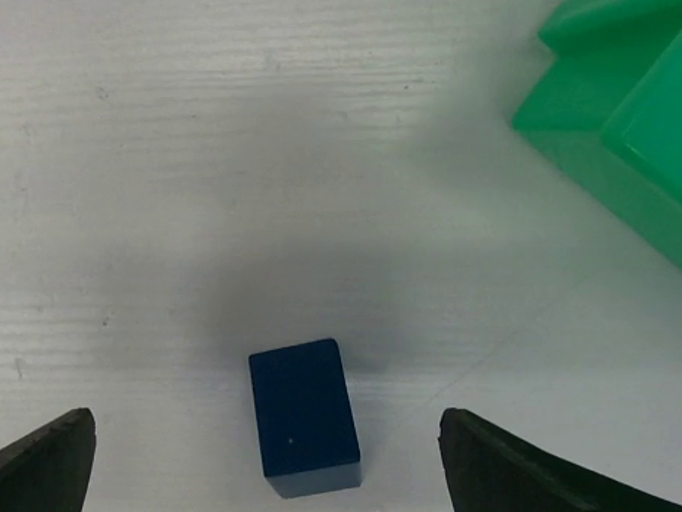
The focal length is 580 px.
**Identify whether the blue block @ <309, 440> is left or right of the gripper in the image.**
Right.

